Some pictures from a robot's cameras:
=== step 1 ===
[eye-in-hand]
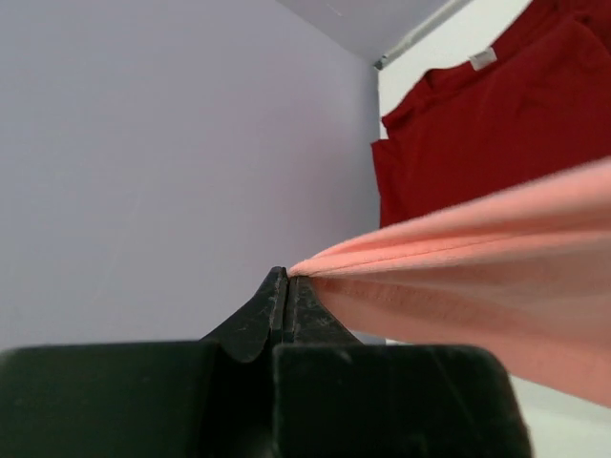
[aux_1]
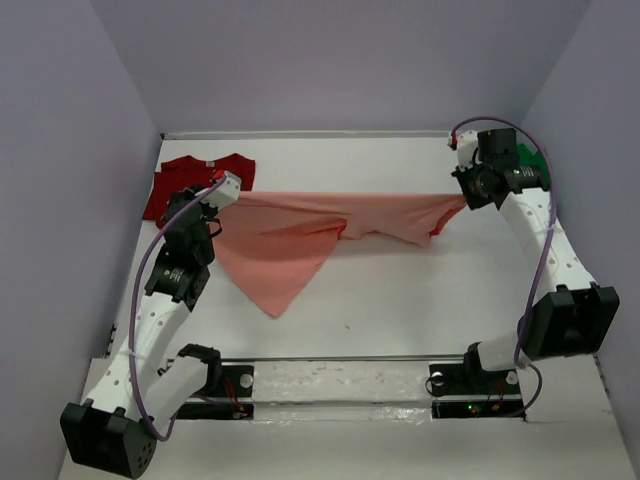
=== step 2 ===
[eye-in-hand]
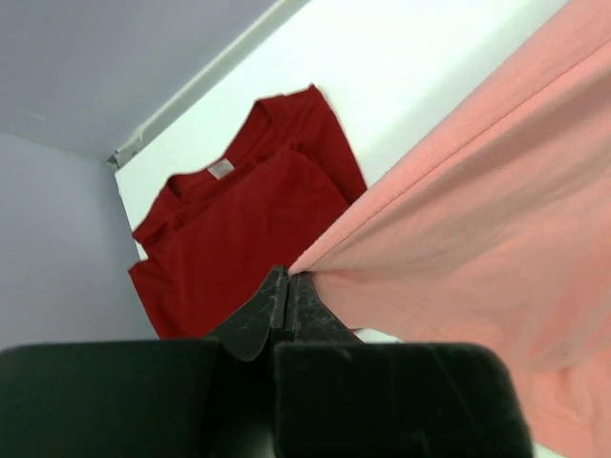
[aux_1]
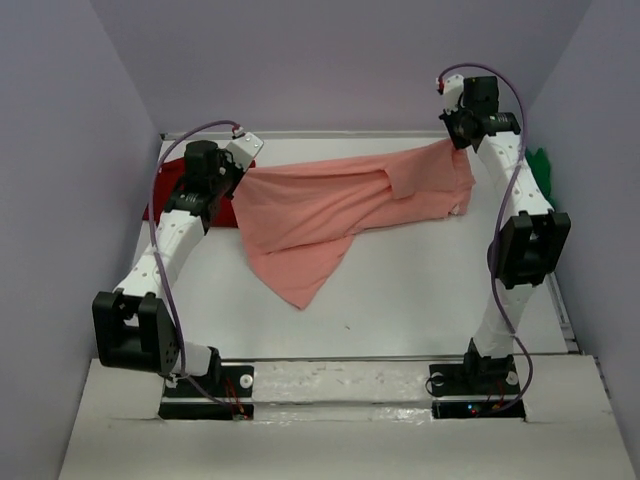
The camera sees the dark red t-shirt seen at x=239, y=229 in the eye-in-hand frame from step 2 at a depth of 15 inches.
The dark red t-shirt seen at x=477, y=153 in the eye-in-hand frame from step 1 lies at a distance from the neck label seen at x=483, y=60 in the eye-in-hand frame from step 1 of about 5 inches.
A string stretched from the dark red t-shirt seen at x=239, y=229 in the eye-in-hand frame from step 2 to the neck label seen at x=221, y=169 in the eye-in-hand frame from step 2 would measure 3 inches.
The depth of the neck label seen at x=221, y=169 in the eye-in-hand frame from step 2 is 17 inches.
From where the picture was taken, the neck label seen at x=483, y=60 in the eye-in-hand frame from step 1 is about 17 inches away.
